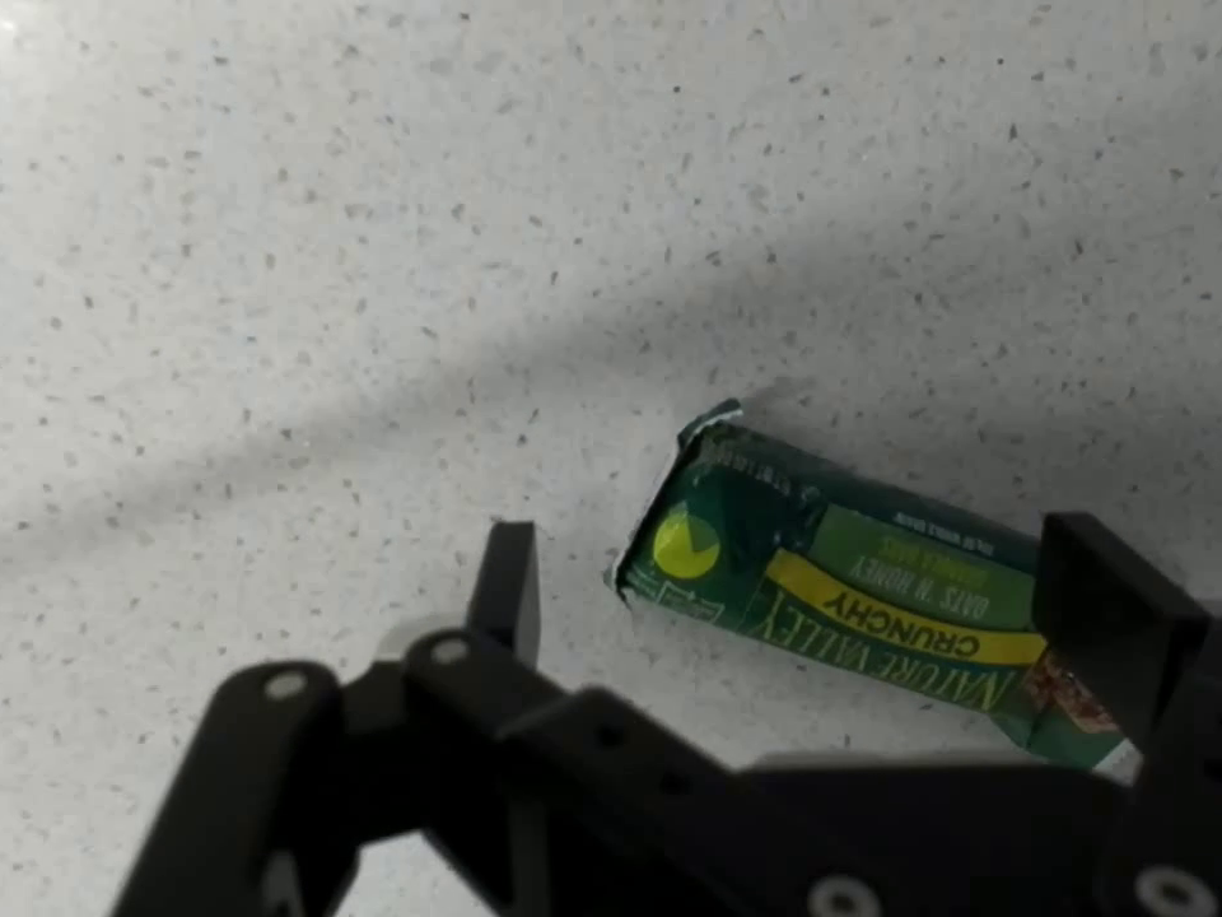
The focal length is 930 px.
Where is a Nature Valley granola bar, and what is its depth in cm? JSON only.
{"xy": [871, 591], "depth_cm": 19.5}
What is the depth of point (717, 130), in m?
0.186
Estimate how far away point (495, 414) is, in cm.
20.4
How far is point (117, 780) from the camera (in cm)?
23.2
